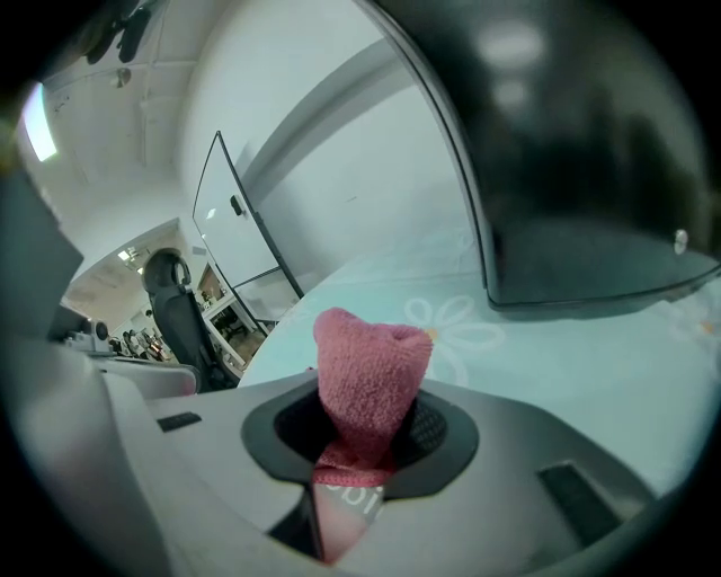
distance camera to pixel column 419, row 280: 0.308 meters.
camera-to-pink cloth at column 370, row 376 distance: 0.059 meters.
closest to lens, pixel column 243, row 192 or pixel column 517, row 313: Pixel column 517, row 313.
